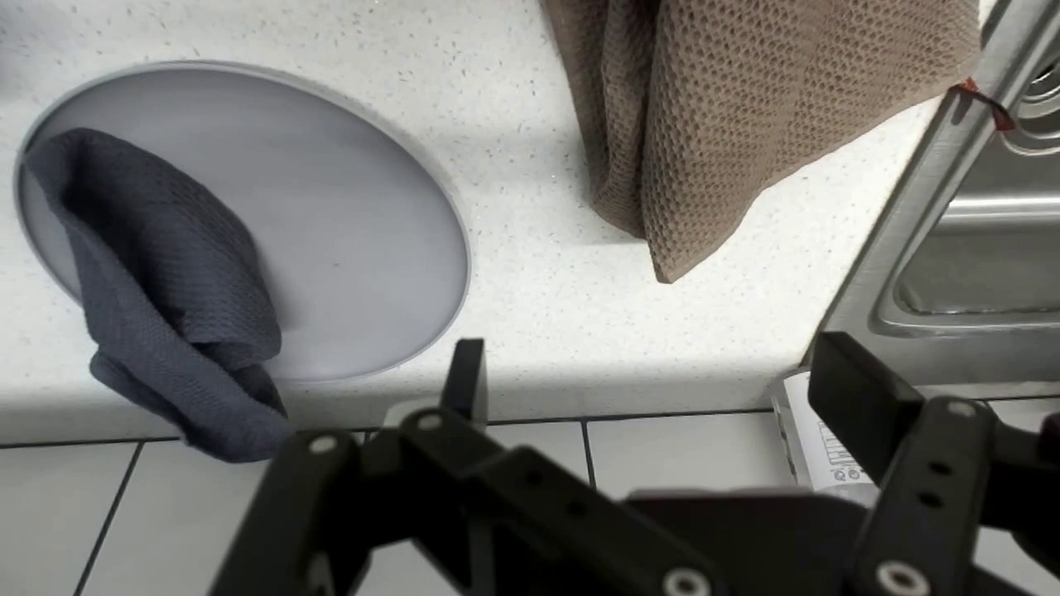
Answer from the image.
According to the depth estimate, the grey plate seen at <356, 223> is 0.386 meters from the camera.
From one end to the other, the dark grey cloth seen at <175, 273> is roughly 0.219 meters.
